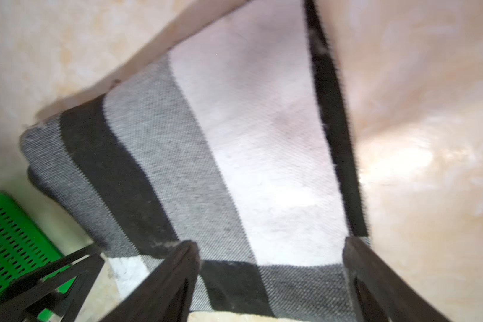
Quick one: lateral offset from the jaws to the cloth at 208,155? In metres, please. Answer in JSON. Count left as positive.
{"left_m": 0.040}

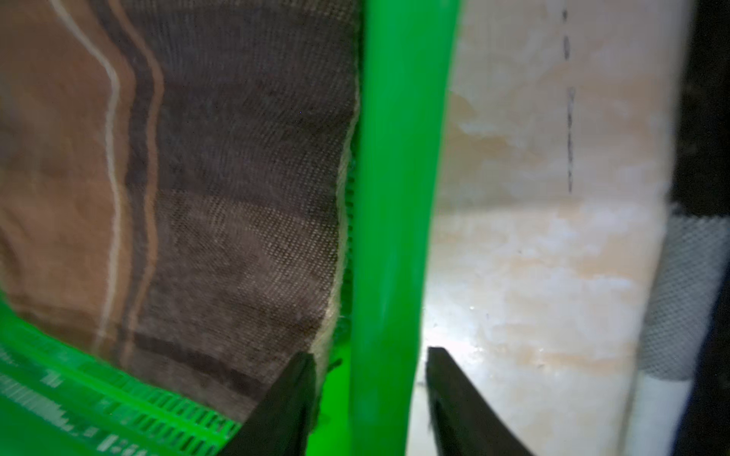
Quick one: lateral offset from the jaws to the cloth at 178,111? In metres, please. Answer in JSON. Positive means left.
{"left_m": 0.087}

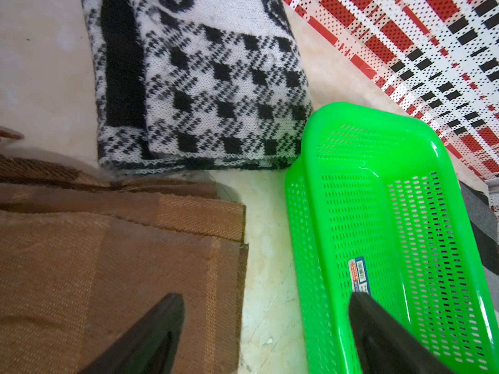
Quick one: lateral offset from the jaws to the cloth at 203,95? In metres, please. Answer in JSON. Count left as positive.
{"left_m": 0.060}

